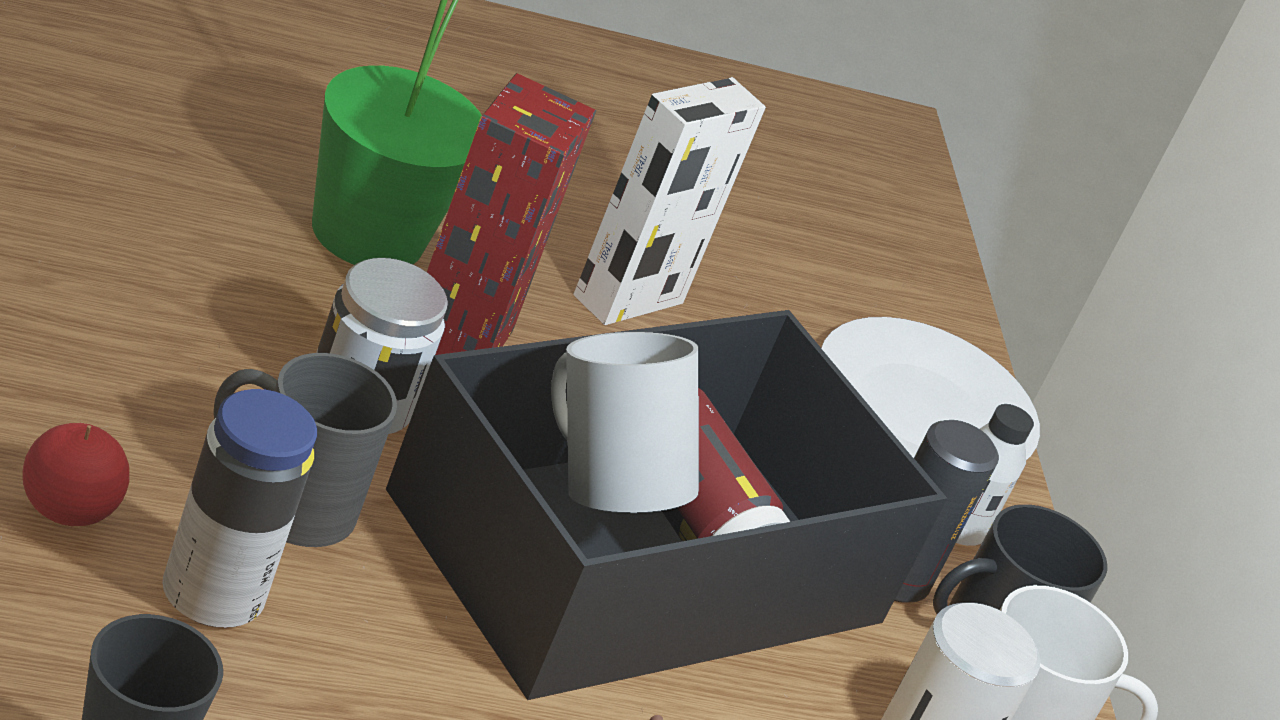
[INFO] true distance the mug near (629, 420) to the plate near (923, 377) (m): 0.48
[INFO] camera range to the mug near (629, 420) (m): 1.79
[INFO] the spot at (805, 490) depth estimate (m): 2.01
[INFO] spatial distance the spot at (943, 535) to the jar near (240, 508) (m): 0.52
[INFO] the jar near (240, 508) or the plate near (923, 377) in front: jar
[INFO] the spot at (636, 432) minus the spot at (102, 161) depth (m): -0.30
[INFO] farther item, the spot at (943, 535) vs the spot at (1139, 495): spot at (1139, 495)
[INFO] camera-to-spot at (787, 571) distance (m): 1.85
